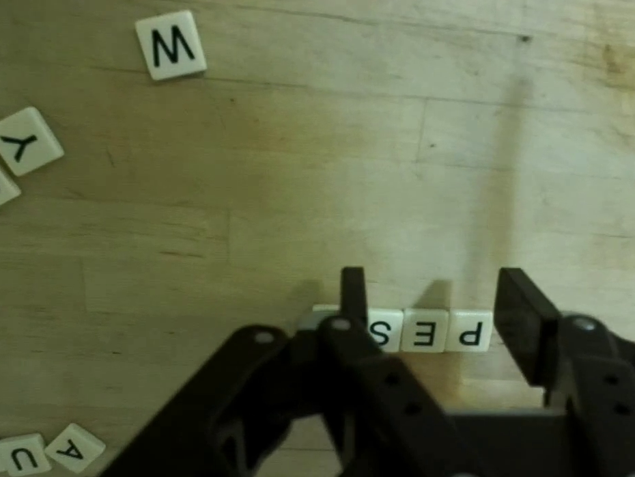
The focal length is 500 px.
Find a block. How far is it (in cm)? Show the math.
Location: (76, 447)
Edge pixels: (58, 435), (92, 462)
Size in the image = √((92 - 58)² + (462 - 435)²) = 43 px
True size ≈ 1.9 cm
Distance from the camera = focal length × true size / size in the image = 500 × 1.9 / 43 = 22.1 cm
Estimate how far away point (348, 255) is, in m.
0.199
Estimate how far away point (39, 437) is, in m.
0.219
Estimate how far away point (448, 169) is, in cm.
18.9
